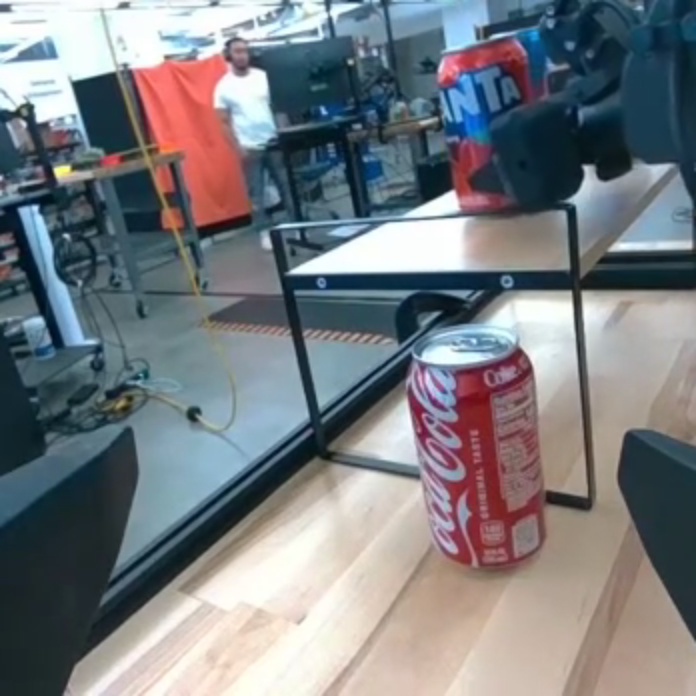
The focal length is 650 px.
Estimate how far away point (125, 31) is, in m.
4.660
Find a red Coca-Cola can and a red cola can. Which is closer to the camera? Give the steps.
Red Coca-Cola can: pixel (473, 399), depth ≈ 30.9 cm
Red cola can: pixel (483, 75), depth ≈ 44.2 cm
Depths: 30.9 < 44.2
Closer to the camera: red Coca-Cola can
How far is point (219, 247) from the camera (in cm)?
593.1
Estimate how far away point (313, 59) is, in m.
4.432
